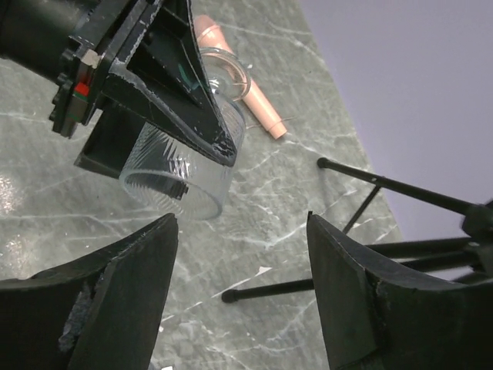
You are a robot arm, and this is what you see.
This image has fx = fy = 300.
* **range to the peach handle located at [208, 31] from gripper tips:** 42.2 centimetres
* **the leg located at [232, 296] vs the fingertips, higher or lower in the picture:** lower
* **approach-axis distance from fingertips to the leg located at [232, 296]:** 6.4 centimetres
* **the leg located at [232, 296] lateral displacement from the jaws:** left 2.2 centimetres
